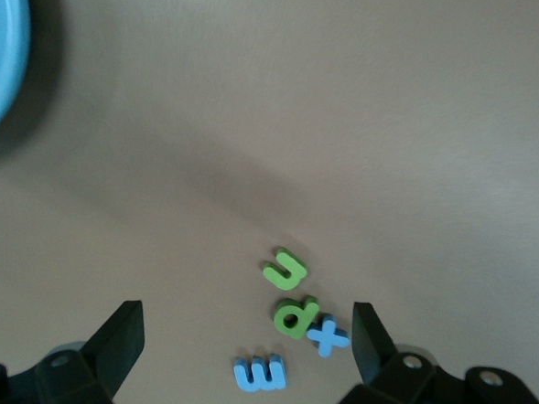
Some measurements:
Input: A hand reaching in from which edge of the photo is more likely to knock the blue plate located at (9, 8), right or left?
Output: left
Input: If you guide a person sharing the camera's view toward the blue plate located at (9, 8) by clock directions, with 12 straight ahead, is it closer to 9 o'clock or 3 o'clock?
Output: 9 o'clock
